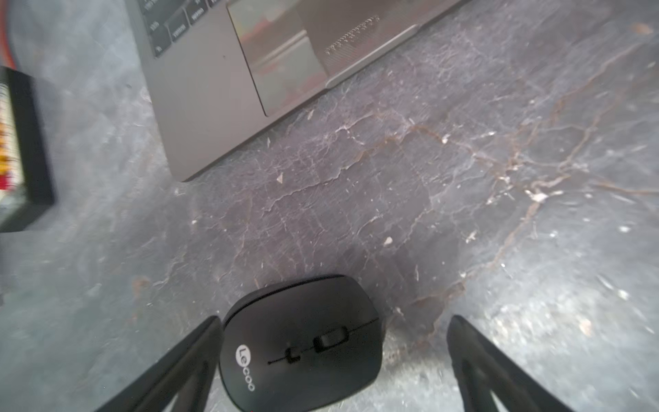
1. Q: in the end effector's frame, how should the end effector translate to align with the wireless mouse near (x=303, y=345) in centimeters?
Correction is 1.4 centimetres to the left and 2.1 centimetres down.
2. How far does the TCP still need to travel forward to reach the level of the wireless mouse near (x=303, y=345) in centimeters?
0.7 centimetres more.
